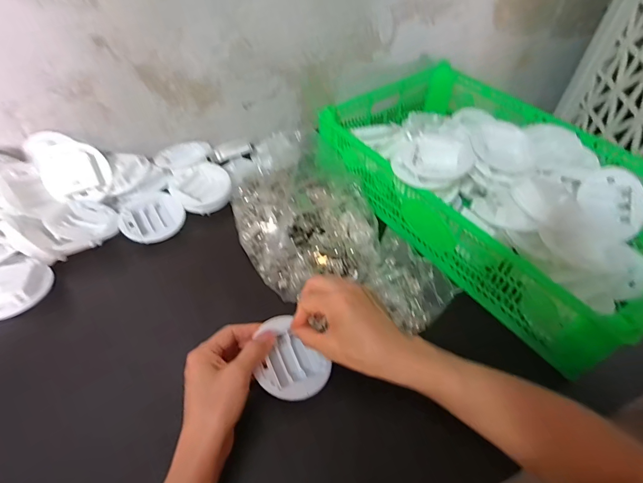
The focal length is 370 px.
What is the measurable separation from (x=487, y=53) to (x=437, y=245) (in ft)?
1.576

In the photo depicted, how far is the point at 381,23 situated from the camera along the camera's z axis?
0.614 metres

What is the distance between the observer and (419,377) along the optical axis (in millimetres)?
337

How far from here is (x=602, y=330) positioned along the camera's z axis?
0.346 metres

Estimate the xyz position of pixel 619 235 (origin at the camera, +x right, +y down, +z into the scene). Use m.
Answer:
(0.365, -0.007, 0.452)

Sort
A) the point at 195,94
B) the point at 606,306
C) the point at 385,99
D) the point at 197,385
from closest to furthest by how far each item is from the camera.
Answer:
the point at 197,385 < the point at 606,306 < the point at 195,94 < the point at 385,99

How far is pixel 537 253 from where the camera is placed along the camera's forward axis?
1.335 feet

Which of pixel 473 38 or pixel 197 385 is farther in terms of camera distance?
pixel 473 38

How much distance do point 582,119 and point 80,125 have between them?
36.36 inches

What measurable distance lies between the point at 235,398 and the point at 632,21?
87.1 cm

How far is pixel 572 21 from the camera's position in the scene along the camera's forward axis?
79.0 cm

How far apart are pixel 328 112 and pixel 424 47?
10.60 inches

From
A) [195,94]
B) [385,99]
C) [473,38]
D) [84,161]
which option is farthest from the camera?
[473,38]

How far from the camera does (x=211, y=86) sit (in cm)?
57.3

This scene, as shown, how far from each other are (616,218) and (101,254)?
0.677 meters

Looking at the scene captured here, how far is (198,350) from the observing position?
358 millimetres

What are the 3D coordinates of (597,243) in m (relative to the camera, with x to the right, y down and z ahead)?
(0.317, 0.003, 0.424)

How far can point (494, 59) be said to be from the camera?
754 millimetres

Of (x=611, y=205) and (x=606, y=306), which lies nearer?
(x=606, y=306)

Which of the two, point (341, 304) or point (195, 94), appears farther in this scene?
point (195, 94)

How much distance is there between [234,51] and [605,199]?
0.544 meters

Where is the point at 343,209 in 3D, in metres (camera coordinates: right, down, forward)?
(0.033, -0.047, 0.543)

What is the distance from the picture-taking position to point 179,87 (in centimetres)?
55.4
